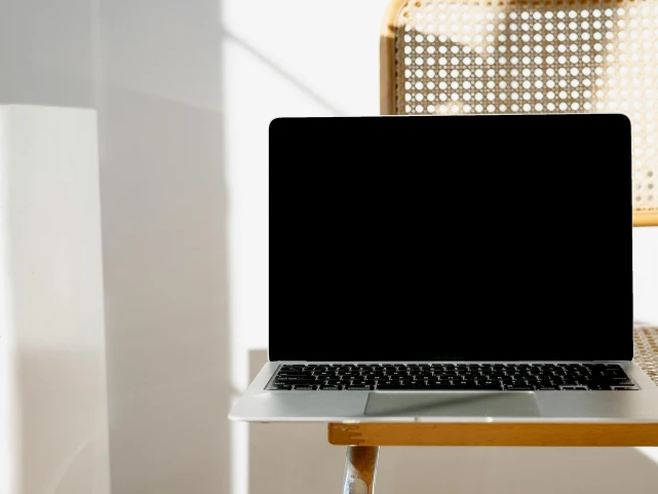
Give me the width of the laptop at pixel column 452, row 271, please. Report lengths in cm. 29.8 centimetres.
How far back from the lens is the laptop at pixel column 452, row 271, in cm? 103.1 centimetres.
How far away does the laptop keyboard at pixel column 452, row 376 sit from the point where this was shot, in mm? 959 millimetres.
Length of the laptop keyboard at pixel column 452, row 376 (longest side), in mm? 277 millimetres.
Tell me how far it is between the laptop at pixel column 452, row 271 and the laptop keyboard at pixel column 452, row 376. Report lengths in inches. 4.3 inches.
